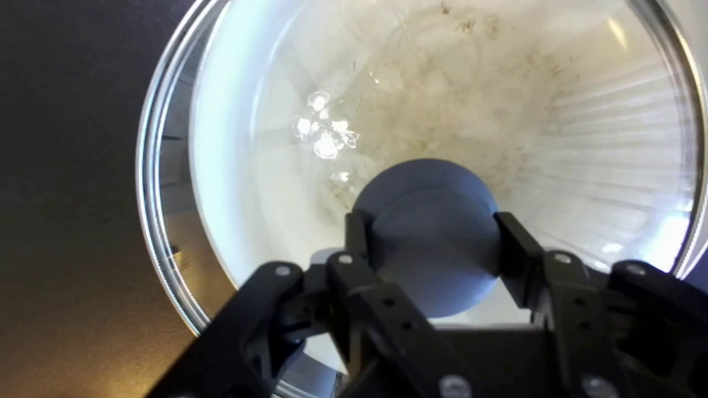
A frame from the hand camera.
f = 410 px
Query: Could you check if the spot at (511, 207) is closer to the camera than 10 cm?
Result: No
